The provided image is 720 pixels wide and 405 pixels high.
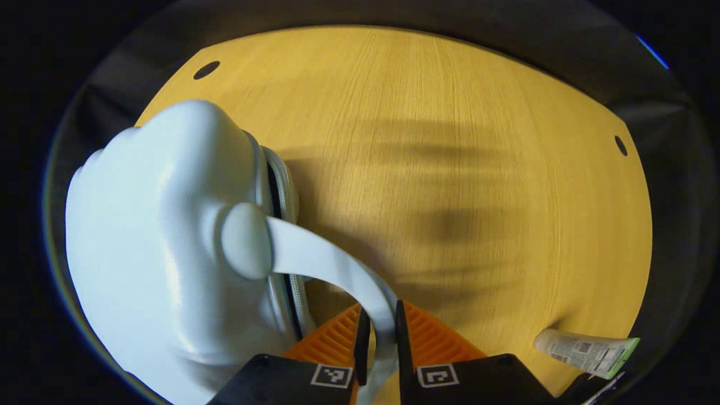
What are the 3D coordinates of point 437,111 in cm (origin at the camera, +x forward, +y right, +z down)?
(22.1, 8.2, -11.5)

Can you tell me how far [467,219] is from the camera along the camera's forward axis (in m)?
0.191

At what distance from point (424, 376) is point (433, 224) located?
0.154m

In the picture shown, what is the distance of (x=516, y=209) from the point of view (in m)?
0.187

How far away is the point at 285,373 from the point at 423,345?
0.190 feet

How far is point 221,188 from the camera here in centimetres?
8.8

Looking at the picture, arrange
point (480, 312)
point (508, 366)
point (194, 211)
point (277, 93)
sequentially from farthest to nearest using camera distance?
point (277, 93), point (480, 312), point (194, 211), point (508, 366)

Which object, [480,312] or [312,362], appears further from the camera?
[480,312]

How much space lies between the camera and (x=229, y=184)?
9.3cm

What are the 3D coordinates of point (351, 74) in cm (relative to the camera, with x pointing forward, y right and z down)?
(23.8, -1.4, -17.9)

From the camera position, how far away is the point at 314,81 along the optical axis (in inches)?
9.25

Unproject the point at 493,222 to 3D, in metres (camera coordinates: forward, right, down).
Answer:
(0.188, 0.126, 0.020)

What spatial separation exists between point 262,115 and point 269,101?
23 mm

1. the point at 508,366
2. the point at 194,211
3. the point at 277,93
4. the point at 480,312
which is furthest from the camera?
the point at 277,93

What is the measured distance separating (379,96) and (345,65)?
80 millimetres

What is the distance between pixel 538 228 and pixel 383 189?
172 mm

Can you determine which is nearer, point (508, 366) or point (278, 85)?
point (508, 366)

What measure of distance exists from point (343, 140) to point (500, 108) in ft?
0.652

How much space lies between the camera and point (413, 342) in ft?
0.256

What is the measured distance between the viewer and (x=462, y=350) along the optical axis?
0.066 metres

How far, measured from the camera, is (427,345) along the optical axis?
0.246ft

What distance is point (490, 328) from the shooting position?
0.532 feet

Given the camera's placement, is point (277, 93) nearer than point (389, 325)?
No
